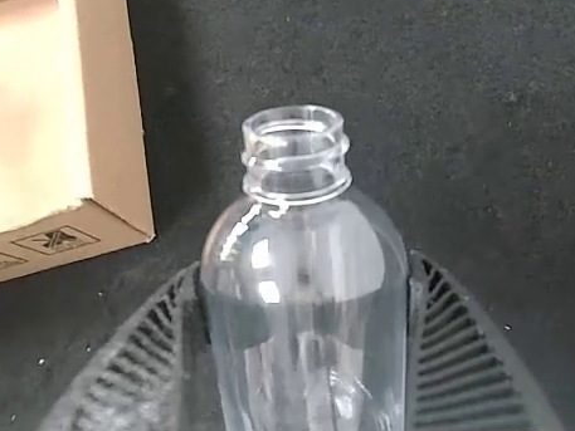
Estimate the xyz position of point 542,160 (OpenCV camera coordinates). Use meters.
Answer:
(0.096, -0.021, 0.212)

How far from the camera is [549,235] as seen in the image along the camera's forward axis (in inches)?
8.01

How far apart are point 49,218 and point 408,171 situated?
13.2cm

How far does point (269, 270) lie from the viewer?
11.2cm

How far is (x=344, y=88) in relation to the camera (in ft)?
0.792

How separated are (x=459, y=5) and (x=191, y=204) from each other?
0.142 m

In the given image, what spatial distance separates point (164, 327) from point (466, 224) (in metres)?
0.136

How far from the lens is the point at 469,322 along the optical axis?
0.106 meters

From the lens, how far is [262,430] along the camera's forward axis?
0.121m

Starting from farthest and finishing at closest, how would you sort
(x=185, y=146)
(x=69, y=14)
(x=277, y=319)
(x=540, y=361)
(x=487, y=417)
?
1. (x=185, y=146)
2. (x=69, y=14)
3. (x=540, y=361)
4. (x=277, y=319)
5. (x=487, y=417)

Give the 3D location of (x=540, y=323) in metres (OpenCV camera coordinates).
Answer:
(0.088, 0.037, 0.196)

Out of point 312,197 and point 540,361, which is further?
point 540,361

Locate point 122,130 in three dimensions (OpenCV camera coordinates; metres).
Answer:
(-0.067, -0.035, 0.236)

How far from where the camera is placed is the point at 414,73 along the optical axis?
0.236m

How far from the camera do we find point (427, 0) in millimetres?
245

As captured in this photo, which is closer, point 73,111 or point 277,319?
point 277,319

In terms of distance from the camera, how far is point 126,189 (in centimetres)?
22.5

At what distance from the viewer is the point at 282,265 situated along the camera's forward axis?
11.1 cm

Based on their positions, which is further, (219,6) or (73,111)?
(219,6)

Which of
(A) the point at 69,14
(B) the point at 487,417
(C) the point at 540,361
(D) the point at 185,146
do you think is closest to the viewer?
(B) the point at 487,417

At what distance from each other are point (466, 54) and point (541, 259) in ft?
0.295

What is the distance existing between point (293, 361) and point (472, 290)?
112 mm
